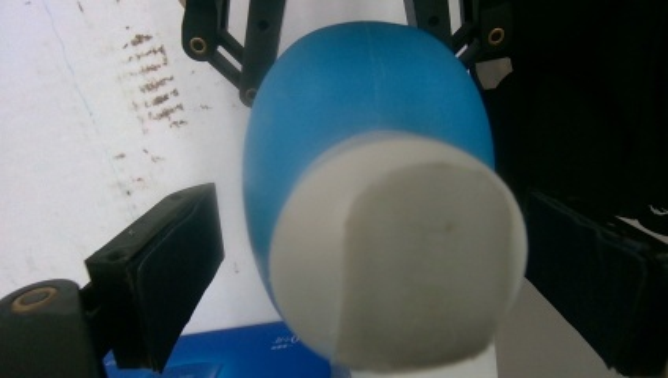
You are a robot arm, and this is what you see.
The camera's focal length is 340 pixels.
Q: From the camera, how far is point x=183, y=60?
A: about 10.2 in
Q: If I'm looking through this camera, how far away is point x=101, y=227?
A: about 11.9 in
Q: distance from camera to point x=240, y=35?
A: about 10.0 in
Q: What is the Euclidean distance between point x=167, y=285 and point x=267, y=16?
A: about 2.9 in
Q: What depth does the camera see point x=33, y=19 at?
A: about 10.0 in
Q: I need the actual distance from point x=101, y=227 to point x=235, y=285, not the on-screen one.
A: about 5.1 in
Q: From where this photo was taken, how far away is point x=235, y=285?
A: about 12.3 in
